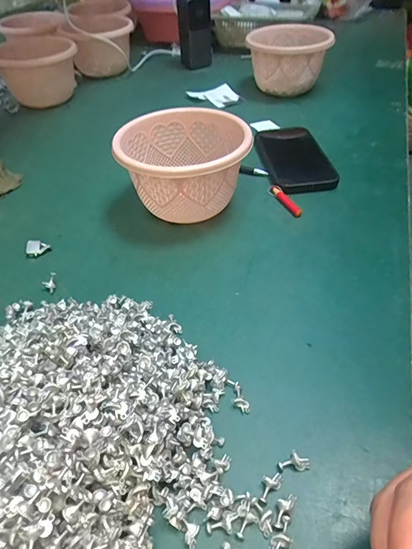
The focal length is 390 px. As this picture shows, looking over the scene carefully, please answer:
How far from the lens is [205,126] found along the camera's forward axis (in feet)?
1.536

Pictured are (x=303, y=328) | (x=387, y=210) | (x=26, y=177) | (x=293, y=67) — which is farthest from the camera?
(x=293, y=67)

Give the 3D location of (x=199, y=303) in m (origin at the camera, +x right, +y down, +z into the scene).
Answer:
(-0.006, 0.027, 0.363)

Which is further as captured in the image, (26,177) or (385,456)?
(26,177)

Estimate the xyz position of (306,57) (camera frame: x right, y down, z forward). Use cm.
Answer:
(15.6, -33.8, 61.0)

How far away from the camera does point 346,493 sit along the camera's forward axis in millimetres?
248

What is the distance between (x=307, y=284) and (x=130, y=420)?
0.713 feet

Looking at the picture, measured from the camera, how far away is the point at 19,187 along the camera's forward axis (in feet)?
1.685

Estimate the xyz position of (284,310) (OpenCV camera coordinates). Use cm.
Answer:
(7.1, 3.3, 35.4)

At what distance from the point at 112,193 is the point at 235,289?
217 millimetres

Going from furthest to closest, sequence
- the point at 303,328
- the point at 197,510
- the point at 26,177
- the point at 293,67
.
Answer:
the point at 293,67 > the point at 26,177 > the point at 303,328 > the point at 197,510

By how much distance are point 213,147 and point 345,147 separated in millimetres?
205

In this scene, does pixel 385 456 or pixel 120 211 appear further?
pixel 120 211

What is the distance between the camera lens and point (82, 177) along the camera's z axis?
51.9 centimetres

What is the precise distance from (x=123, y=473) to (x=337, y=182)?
1.327 ft

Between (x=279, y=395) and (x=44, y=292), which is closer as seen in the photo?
(x=279, y=395)

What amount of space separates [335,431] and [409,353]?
0.097 metres

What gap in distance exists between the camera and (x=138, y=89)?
2.399 ft

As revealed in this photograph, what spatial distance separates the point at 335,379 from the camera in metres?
0.306

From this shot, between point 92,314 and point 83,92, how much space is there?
557 millimetres

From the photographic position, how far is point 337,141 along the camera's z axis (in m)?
0.570

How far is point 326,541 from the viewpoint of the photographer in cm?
22.8

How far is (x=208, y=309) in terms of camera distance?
1.175ft
